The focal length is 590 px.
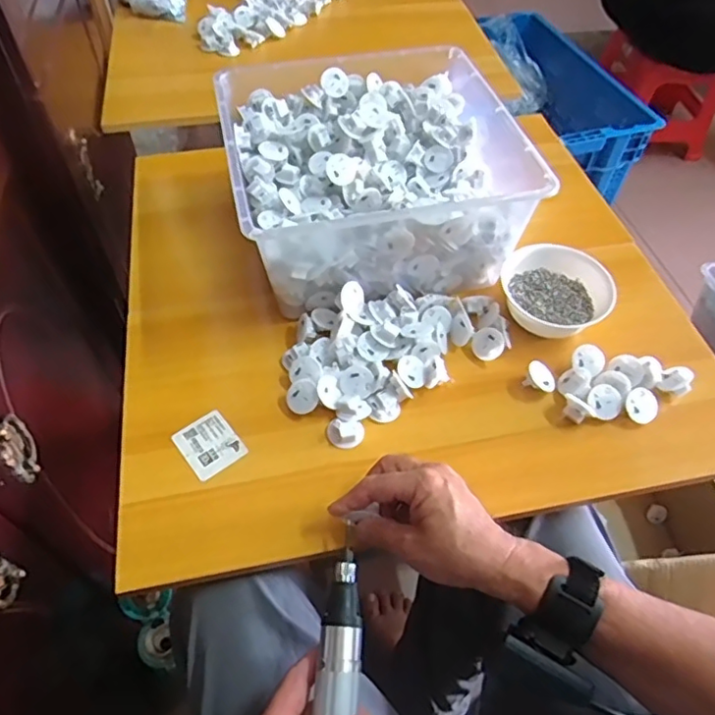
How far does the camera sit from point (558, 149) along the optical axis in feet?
2.607

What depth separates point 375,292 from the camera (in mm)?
623

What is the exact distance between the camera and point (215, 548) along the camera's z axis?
1.602 feet

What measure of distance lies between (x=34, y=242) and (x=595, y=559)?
647 mm

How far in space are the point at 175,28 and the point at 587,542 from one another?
91.6cm

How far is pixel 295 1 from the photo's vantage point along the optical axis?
93.2 centimetres

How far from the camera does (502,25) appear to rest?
1379mm

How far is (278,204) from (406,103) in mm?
210

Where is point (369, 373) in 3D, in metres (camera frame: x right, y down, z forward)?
(0.012, 0.016, 0.567)

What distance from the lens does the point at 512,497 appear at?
527mm

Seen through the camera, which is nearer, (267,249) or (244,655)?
(244,655)

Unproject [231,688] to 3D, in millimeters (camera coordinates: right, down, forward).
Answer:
(-97, 256, 453)

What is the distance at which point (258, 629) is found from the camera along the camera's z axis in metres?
0.468

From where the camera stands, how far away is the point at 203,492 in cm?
51.5

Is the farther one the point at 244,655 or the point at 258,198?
the point at 258,198

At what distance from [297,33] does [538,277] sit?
57.1cm

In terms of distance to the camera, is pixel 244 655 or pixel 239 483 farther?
pixel 239 483

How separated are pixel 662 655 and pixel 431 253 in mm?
385

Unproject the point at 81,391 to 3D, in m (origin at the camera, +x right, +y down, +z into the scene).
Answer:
(-0.354, 0.043, 0.751)

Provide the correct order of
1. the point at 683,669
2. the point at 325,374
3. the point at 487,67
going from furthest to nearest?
the point at 487,67
the point at 325,374
the point at 683,669

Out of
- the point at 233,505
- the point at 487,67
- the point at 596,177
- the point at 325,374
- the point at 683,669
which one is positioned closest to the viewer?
the point at 683,669

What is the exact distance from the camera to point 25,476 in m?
0.519

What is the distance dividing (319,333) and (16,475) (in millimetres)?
304
